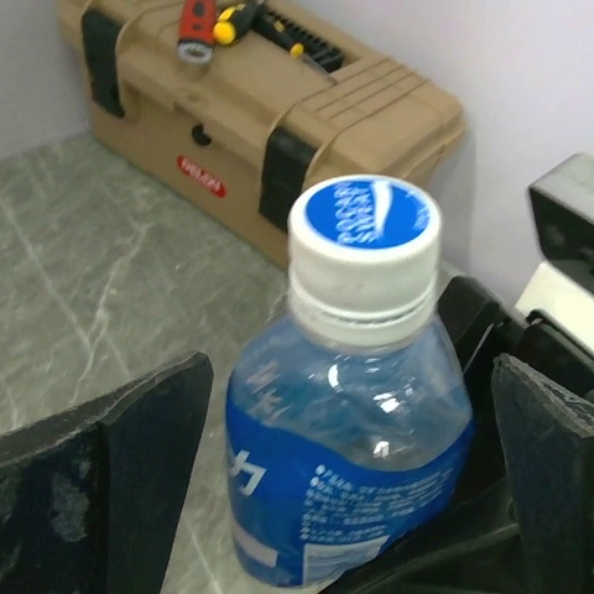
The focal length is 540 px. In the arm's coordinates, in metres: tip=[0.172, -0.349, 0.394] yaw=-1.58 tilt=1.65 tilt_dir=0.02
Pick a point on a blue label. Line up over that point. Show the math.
Blue label: at (368, 213)
Spot straight below the gripper: (350, 363)
Error right in the image: about -0.011 m (measured in the arm's xy plane; from this camera angle, the point appears right of the landing spot)
Error up in the image: about -0.007 m (measured in the arm's xy plane; from this camera angle, the point appears above the landing spot)
Image right, in the arm's axes = (cos(yaw), sin(yaw)) = (cos(-1.58), sin(-1.58)) = (-0.009, -1.000)
Image up, in the arm's axes = (-sin(yaw), cos(yaw)) = (1.000, -0.009)
Move = error right * image right + error up * image up = -0.011 * (-0.009, -1.000) + (-0.007) * (1.000, -0.009) = (-0.007, 0.011) m
New position = tip + move = (0.172, -0.349) + (-0.007, 0.011) = (0.165, -0.338) m
Length of the move = sqrt((-0.007)^2 + 0.011^2) = 0.013 m
Lined up before moving (within 0.02 m)? 0.013 < 0.02, so yes
